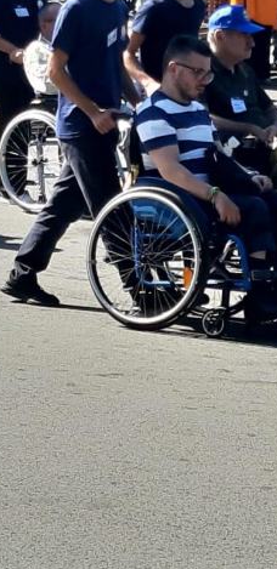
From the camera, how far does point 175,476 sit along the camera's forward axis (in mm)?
5758

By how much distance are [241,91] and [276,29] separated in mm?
7837

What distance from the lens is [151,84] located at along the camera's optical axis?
882cm

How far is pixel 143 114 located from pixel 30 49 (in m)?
2.59

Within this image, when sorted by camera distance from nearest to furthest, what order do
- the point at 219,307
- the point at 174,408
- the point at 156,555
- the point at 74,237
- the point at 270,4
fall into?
1. the point at 156,555
2. the point at 174,408
3. the point at 219,307
4. the point at 74,237
5. the point at 270,4

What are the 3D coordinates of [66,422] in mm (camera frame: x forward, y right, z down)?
(6355, -260, 498)

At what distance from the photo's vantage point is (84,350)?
295 inches

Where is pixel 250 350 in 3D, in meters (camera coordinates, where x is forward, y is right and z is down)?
(7.61, 0.49, 0.28)

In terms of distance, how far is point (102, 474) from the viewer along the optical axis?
5.75 metres

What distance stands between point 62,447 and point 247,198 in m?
2.17

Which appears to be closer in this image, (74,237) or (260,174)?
(260,174)

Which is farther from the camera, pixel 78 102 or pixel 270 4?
pixel 270 4

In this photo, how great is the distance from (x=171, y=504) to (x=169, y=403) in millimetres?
1217

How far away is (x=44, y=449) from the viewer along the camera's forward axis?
602 centimetres

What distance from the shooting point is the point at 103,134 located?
8.11 meters

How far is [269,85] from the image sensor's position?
1720 cm

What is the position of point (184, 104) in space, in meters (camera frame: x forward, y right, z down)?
(7.94, 0.21, -0.81)

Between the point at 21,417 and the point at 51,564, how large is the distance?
59.3 inches

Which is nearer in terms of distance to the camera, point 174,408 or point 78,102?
point 174,408

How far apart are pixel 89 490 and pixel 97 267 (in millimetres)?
2630

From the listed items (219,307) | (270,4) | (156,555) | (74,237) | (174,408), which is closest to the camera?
(156,555)

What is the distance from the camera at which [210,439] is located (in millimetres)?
6184

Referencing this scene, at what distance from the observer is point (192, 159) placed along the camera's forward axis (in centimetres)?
796
